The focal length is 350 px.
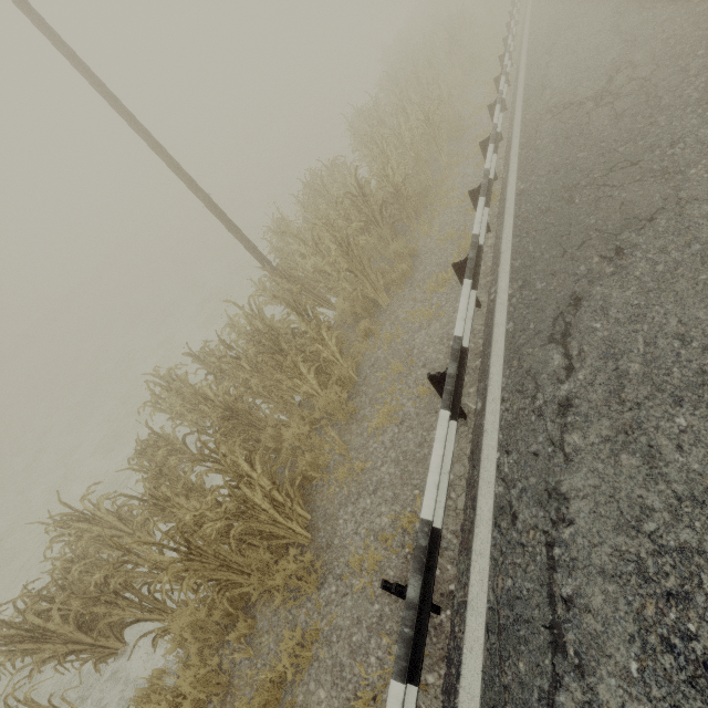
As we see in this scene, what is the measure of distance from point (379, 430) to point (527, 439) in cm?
201

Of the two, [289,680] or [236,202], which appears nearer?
[289,680]

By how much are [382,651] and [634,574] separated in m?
2.27

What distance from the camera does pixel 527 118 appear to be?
870 cm

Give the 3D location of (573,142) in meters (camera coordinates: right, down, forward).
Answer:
(4.21, -4.06, 6.79)

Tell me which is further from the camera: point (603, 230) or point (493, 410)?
point (603, 230)

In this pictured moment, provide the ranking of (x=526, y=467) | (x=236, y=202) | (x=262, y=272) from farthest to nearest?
(x=236, y=202), (x=262, y=272), (x=526, y=467)

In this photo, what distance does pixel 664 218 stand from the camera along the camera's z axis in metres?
4.45

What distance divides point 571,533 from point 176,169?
1035cm

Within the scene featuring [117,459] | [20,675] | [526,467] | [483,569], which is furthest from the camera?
[117,459]

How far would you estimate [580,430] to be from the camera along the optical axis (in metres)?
3.44

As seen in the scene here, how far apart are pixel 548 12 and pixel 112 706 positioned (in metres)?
23.0

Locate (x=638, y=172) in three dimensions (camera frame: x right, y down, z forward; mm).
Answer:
(4221, -2697, 5246)

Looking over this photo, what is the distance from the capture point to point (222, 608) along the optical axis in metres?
4.33

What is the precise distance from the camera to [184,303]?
18281 mm

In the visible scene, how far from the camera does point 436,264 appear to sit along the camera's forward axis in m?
7.04

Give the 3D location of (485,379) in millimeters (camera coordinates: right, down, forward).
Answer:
(1672, 332, 4516)

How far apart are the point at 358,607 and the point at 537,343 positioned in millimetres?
3613

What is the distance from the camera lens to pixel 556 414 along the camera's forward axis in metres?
3.67

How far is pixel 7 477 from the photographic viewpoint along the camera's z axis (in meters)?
16.0

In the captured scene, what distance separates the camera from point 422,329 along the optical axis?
6023 millimetres

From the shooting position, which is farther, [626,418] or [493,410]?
[493,410]
